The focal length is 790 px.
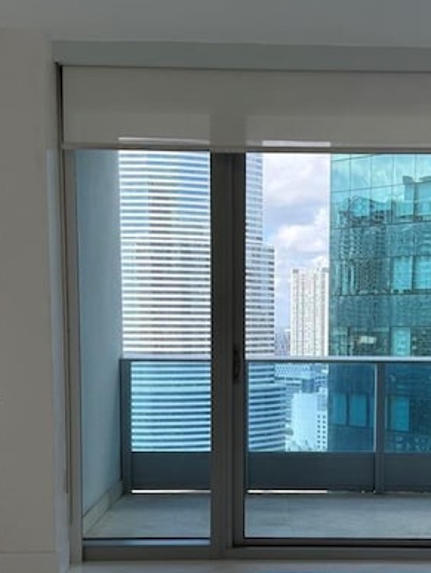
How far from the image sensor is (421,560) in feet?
12.8

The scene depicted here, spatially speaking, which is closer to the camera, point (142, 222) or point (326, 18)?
point (326, 18)

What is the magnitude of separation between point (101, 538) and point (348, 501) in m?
1.42

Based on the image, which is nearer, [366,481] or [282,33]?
[282,33]

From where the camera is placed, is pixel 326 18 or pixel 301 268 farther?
pixel 301 268

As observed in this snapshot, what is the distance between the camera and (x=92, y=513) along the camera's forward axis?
4.21m

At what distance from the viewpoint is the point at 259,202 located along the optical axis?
413 centimetres

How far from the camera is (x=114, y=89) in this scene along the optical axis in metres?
3.93

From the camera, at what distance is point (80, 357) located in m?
4.06

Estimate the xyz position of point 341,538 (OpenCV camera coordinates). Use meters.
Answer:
(0.67, 1.34, 4.07)

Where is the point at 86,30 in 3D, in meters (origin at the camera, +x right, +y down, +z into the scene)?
(-0.55, -1.10, 3.72)

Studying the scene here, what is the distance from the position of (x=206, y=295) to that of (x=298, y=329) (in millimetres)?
513

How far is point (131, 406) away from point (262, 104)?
5.64 feet

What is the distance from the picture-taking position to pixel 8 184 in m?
3.78

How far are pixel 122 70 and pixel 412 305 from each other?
1.84 metres

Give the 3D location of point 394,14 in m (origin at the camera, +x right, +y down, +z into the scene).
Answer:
(0.74, -1.10, 3.41)

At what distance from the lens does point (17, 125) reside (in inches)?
149

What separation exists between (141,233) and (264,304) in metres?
0.73

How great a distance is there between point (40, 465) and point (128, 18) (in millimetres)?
1994

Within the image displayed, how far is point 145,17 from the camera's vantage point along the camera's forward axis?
11.6 feet

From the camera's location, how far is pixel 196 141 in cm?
392
